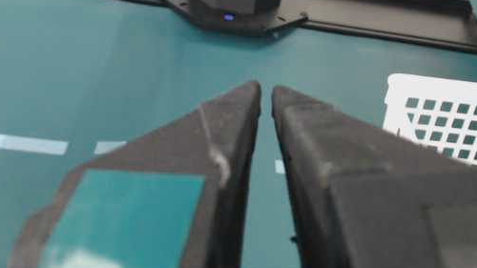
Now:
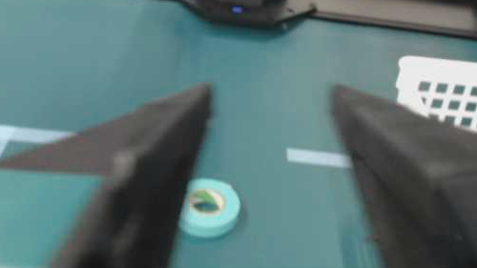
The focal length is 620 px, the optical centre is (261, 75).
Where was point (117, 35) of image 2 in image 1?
[109, 42]
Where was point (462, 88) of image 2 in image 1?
[449, 104]
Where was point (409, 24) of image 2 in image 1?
[399, 34]
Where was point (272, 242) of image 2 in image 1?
[258, 256]
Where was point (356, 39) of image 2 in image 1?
[346, 49]
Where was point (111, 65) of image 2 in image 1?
[101, 72]
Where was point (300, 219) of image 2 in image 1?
[286, 233]
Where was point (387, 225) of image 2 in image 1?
on the gripper
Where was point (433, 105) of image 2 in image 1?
[420, 121]
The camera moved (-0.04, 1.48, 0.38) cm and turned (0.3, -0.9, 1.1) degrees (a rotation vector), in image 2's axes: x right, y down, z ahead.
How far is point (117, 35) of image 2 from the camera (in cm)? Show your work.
Same point in image 1: (109, 42)
Lens distortion: small
With the camera's turn undone = (109, 42) rotated by (-0.3, 0.9, -1.1) degrees = (119, 48)
Shift in y = 48 − 35 = 13 px
Pixels from centre = 48 − 75 = -27 px
Depth = (focal length × move down − pixels from centre × move ahead) ÷ shift = (620 × 1.48 − (-27) × 0.38) ÷ 13 = (917.6 − (-10.26)) ÷ 13 = 927.86 ÷ 13 = 71.4 cm
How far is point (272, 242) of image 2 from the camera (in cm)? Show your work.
Same point in image 1: (258, 256)
Lens distortion: small
With the camera's turn undone = (258, 256) rotated by (-0.3, 0.9, -1.1) degrees = (271, 259)
Shift in y = 259 − 242 = 17 px
Pixels from centre = 259 − 75 = 184 px
Depth = (focal length × move down − pixels from centre × move ahead) ÷ shift = (620 × 1.48 − 184 × 0.38) ÷ 17 = (917.6 − 69.92) ÷ 17 = 847.68 ÷ 17 = 49.9 cm
